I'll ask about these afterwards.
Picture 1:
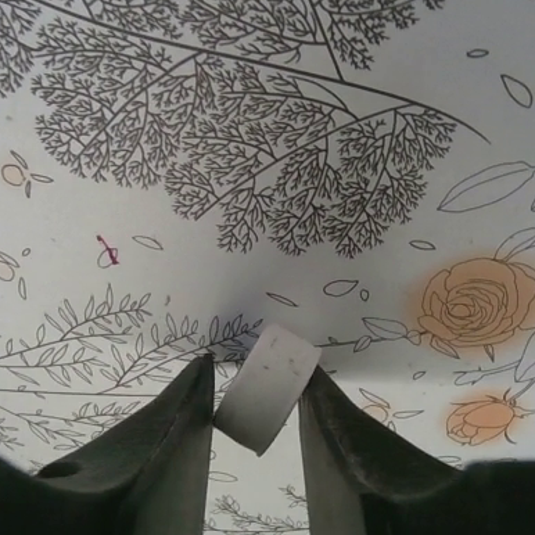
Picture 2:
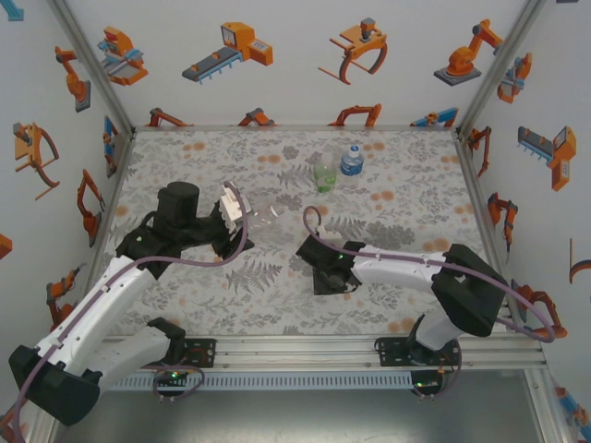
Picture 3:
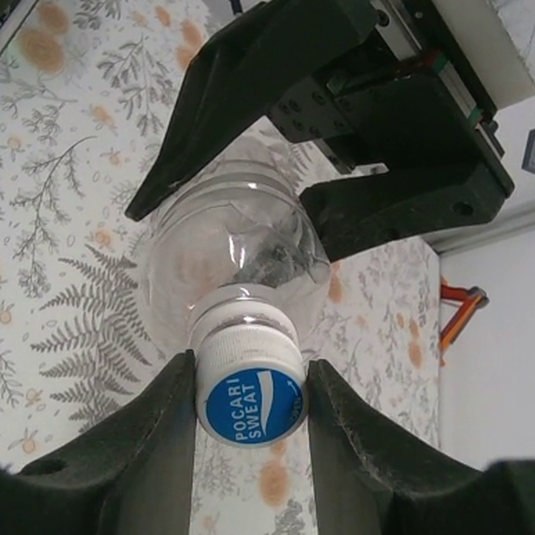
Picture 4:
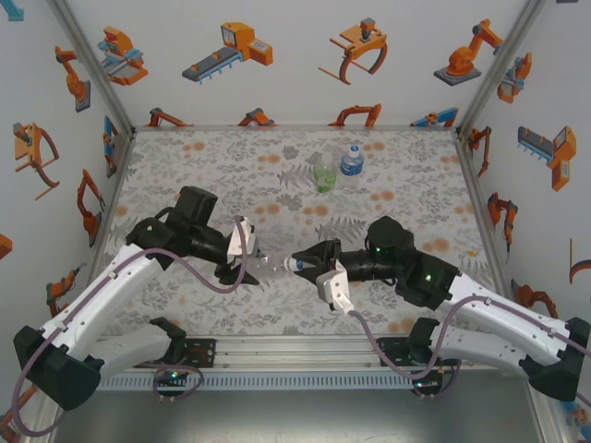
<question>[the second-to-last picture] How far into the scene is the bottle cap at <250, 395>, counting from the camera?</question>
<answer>13.6 cm</answer>
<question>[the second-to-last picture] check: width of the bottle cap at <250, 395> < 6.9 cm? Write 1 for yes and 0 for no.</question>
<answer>1</answer>
